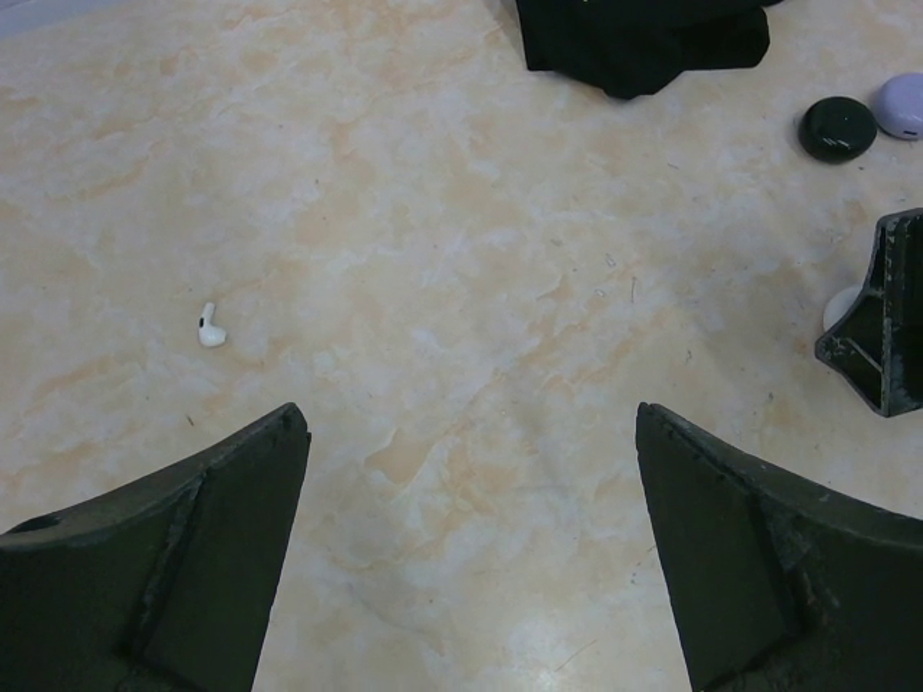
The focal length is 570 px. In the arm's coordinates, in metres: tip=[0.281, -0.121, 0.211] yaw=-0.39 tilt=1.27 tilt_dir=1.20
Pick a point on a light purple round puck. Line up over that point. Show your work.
Light purple round puck: at (899, 101)
Spot straight below the gripper: (492, 508)
Gap right in the picture ≈ 0.288 m
Gap up in the picture ≈ 0.272 m
Picture right, in the arm's axes = (cos(yaw), sin(yaw)) = (cos(-0.39), sin(-0.39)) = (0.925, -0.380)
Picture up, in the arm's axes = (-sin(yaw), cos(yaw)) = (0.380, 0.925)
Move = gap right × picture right + gap up × picture up = 0.288 × (0.925, -0.380) + 0.272 × (0.380, 0.925) = (0.370, 0.142) m
Target = tip + move = (0.281, -0.121) + (0.370, 0.142) = (0.651, 0.021) m
Distance to move = √(0.370² + 0.142²) = 0.396 m
Lined up before moving (within 0.02 m)? 0.396 ≥ 0.02, so no
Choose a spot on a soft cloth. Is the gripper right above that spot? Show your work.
Soft cloth: at (623, 46)
Spot straight below the gripper: (492, 508)
Gap right in the picture ≈ 0.095 m
Gap up in the picture ≈ 0.300 m
Picture right, in the arm's axes = (cos(yaw), sin(yaw)) = (cos(-0.39), sin(-0.39)) = (0.925, -0.380)
Picture up, in the arm's axes = (-sin(yaw), cos(yaw)) = (0.380, 0.925)
Move = gap right × picture right + gap up × picture up = 0.095 × (0.925, -0.380) + 0.300 × (0.380, 0.925) = (0.202, 0.241) m
Target = tip + move = (0.281, -0.121) + (0.202, 0.241) = (0.483, 0.120) m
Distance to move = √(0.202² + 0.241²) = 0.314 m
Lined up (within 0.02 m)? 0.314 ≥ 0.02, so no
